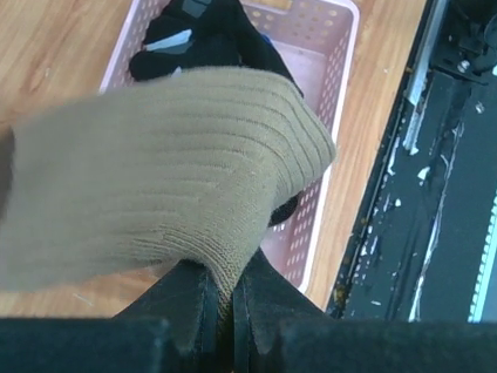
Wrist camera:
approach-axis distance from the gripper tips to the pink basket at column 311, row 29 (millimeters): 370
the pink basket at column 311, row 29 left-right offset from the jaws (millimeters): 77 to the right
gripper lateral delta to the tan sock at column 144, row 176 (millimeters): 20 to the left
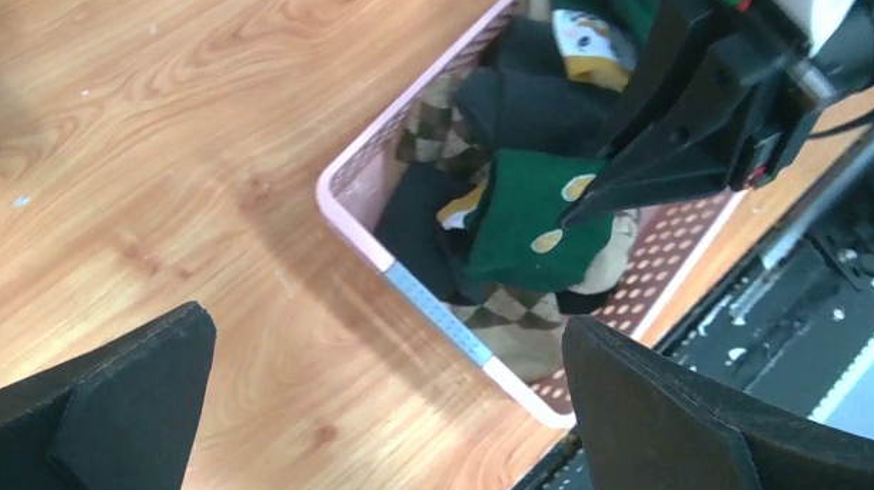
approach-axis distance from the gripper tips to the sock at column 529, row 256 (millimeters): 129
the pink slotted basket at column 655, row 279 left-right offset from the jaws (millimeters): 177 to the right
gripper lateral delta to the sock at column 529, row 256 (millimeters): 76 to the right
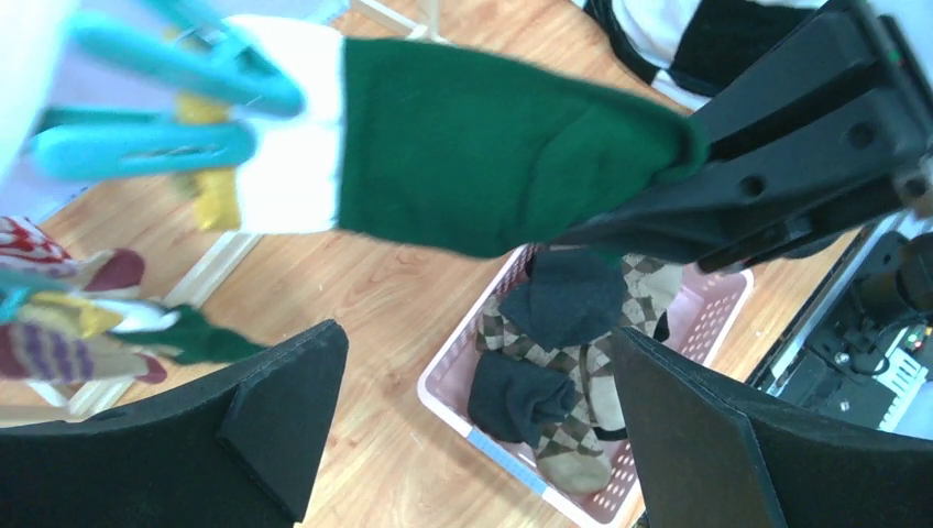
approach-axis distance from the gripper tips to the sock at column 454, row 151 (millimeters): 60
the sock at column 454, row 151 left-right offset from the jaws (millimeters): 8 to the left
